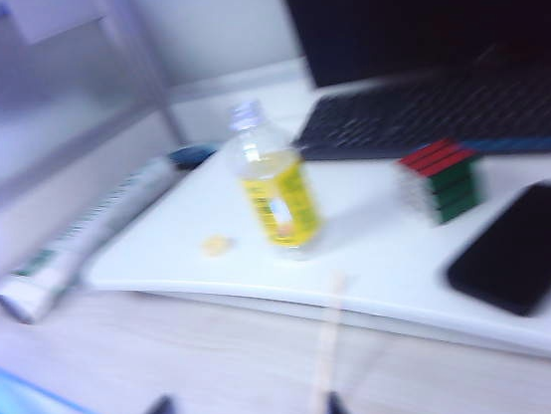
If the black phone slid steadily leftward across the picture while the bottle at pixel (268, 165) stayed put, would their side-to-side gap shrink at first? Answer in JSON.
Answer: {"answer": "yes"}
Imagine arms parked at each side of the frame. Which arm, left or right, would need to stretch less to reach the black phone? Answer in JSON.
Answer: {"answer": "right"}
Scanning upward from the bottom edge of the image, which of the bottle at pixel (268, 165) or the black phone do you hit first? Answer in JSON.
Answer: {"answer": "the black phone"}
